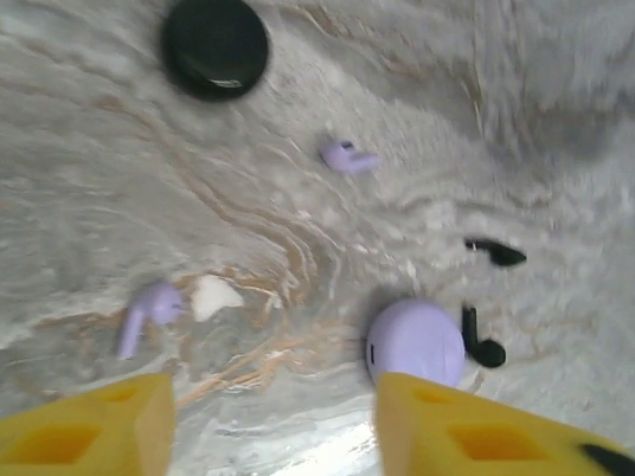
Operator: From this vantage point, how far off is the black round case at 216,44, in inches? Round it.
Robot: It's about 8 inches away.
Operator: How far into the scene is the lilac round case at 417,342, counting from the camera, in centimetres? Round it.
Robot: Roughly 21 centimetres from the viewpoint.
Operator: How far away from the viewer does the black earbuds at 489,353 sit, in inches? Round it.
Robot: Its depth is about 9 inches.
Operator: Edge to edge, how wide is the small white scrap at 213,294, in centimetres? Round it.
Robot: About 2 centimetres across.
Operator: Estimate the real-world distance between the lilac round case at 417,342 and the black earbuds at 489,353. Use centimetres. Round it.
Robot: Approximately 6 centimetres.
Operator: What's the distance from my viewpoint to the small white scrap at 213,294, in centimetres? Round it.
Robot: Roughly 20 centimetres from the viewpoint.
